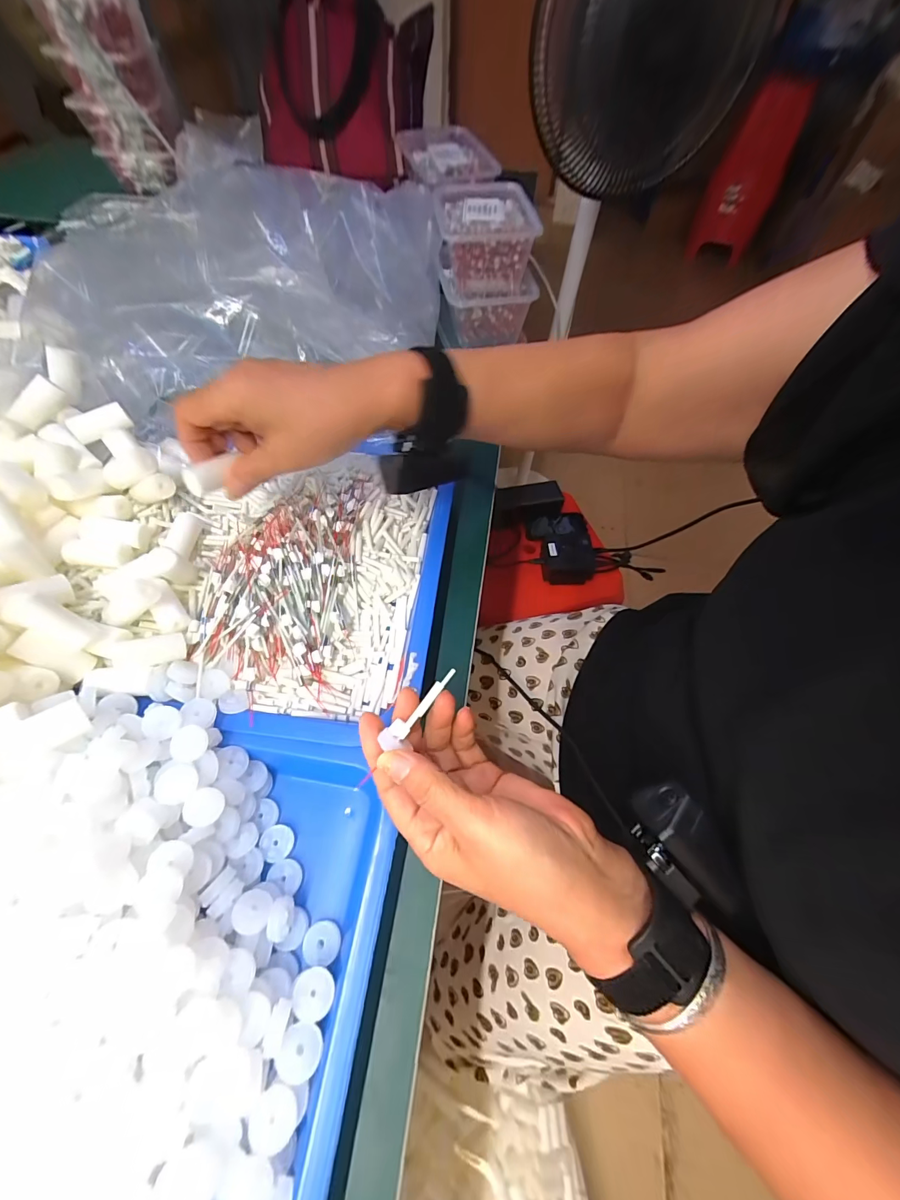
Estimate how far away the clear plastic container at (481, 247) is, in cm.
50.4
